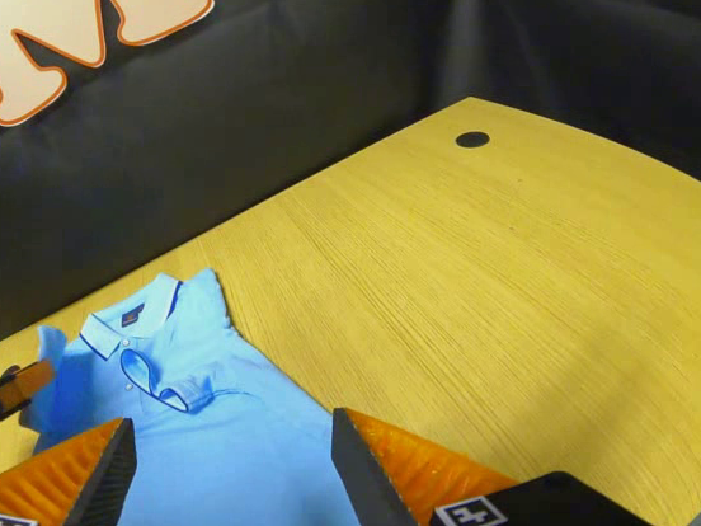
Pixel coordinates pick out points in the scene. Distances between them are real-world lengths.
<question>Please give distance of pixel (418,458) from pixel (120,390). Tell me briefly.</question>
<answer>Close to 41.0 cm.</answer>
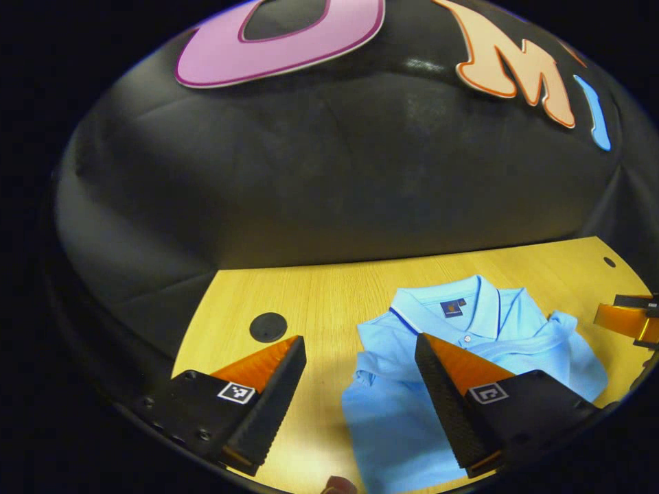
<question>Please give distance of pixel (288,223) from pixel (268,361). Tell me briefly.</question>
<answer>Close to 22.5 cm.</answer>
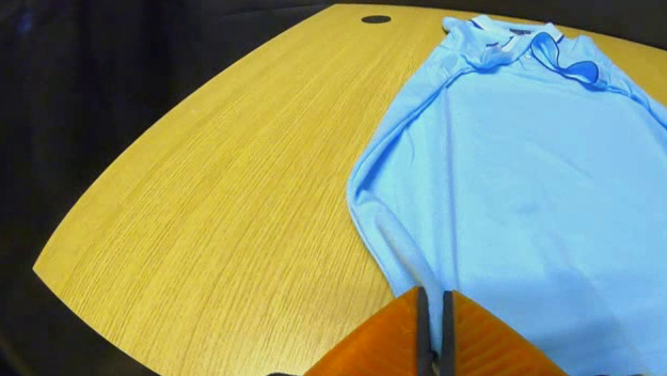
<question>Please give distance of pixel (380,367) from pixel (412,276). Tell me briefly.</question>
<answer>Close to 7.8 cm.</answer>
